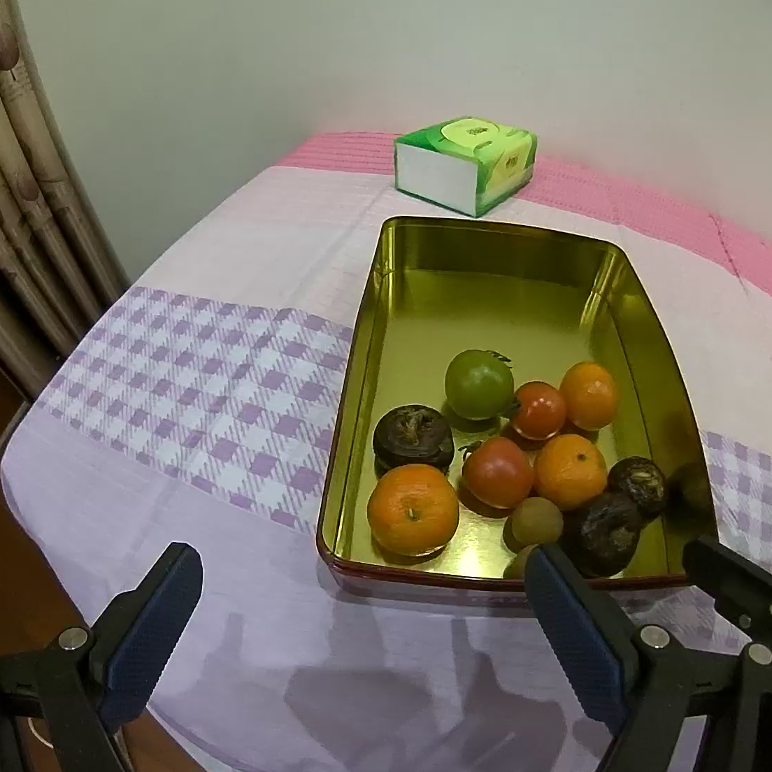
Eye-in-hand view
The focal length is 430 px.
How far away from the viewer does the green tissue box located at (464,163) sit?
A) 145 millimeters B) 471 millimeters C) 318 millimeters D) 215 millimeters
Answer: C)
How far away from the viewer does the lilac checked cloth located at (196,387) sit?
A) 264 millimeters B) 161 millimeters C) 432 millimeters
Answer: A)
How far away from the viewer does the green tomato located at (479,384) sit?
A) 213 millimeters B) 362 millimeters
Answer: A)
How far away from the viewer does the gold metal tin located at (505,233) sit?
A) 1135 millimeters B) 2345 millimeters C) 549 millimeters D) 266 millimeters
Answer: D)
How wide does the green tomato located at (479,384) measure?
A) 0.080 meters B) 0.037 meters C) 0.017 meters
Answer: B)
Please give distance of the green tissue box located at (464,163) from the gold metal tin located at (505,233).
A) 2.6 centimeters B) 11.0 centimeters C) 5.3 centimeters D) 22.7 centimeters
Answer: B)
